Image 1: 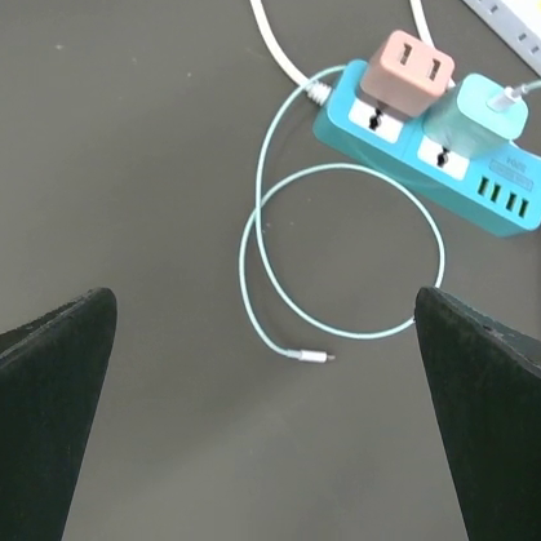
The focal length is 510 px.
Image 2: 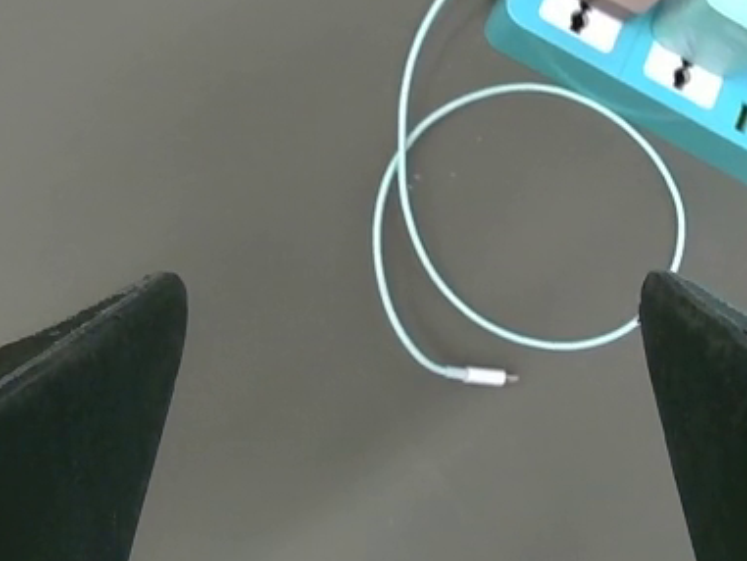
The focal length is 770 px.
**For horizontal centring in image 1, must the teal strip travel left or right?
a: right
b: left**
b: left

